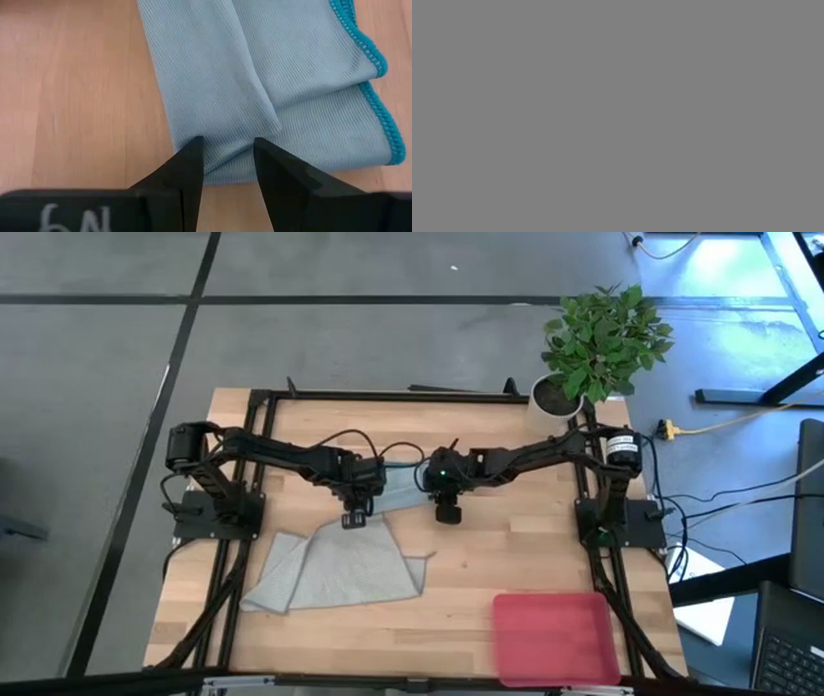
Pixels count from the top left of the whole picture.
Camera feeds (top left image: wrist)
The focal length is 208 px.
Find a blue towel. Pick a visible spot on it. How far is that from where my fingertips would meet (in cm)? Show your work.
Where the fingertips would meet: pixel (225, 151), depth ≈ 10.9 cm
Blue towel: pixel (257, 84), depth ≈ 10.8 cm
Forward = object depth − fingertip depth = 10.8 − 10.9 = -0.1 cm
Right of the fingertips ≈ 1.7 cm
Down from the fingertips ≈ -3.5 cm
Straight-line distance = √(forward² + right² + down²) = √((-0.1)² + 1.7² + (-3.5)²) = 3.9 cm
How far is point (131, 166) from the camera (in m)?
0.104
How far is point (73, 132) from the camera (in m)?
0.105
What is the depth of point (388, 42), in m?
0.127
